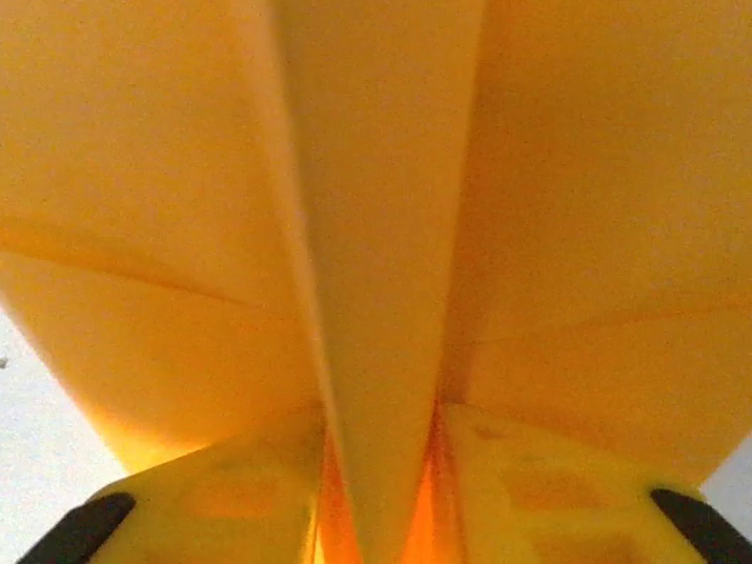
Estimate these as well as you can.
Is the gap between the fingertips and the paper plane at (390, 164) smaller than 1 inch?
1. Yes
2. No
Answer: 2
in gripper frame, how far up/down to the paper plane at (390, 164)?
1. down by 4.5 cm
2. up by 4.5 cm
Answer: 2
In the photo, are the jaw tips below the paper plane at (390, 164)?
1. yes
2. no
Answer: 1
